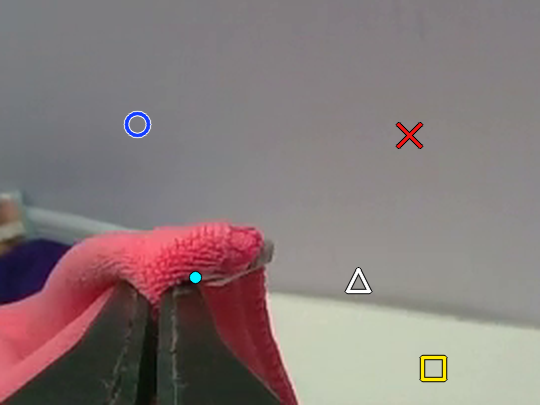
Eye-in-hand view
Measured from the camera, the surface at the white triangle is 81 centimetres away.
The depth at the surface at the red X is 66 centimetres.
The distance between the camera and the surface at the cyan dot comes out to 14 centimetres.
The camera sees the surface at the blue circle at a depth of 78 centimetres.
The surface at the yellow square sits 75 centimetres from the camera.
